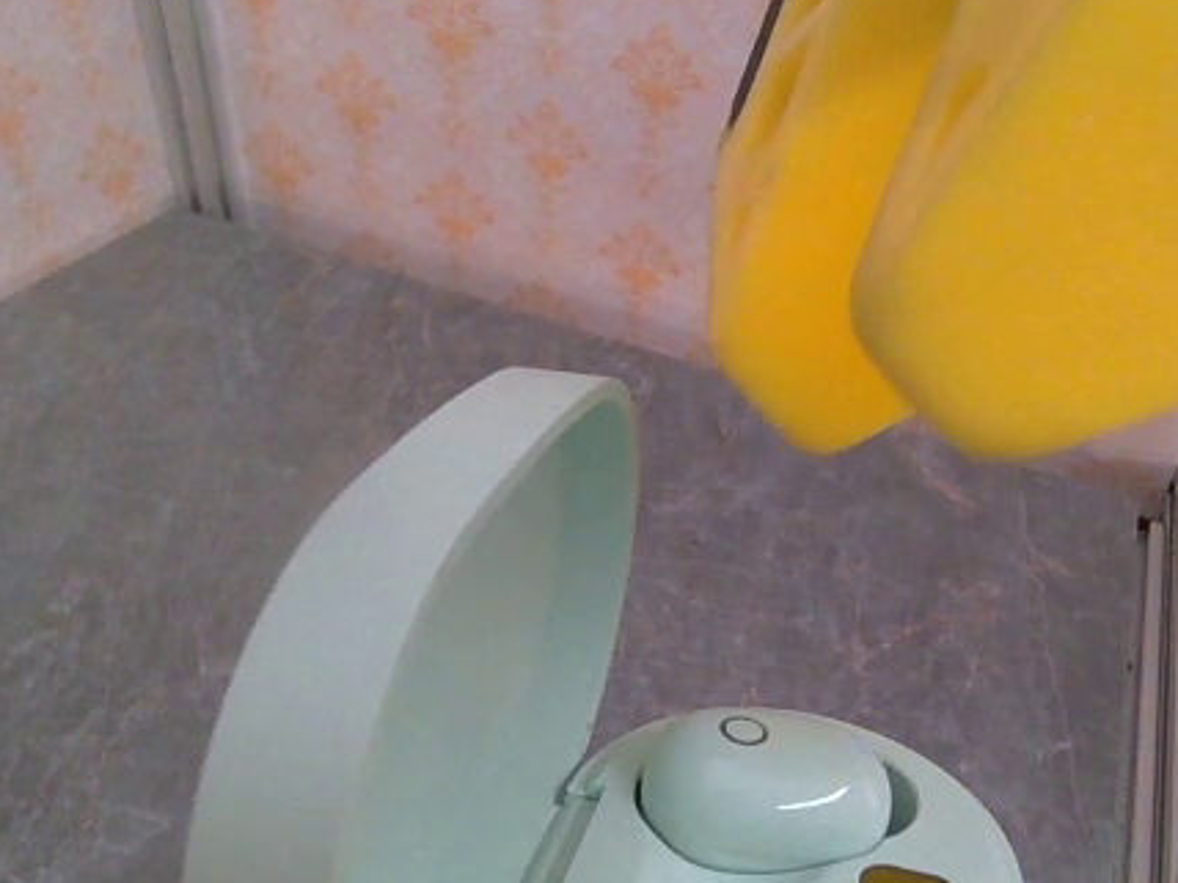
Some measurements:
Input: To avoid crossing, the arm entering from the image's left edge should take which object, the earbud located at (750, 790) or the lid?
Output: The lid.
Input: Which sideways nudge to the earbud located at (750, 790) is the risky one with the lid nearby, right or left from the camera's view?
Output: Left.
Input: Dragging both straight at the camera, does the lid reach it before the earbud located at (750, 790)?
Output: Yes.
Input: Of the two upright gridlines in a rule-of-thirds overlay, which one, left or right, is closer to the charging case located at (400, 859)?
Output: Left.
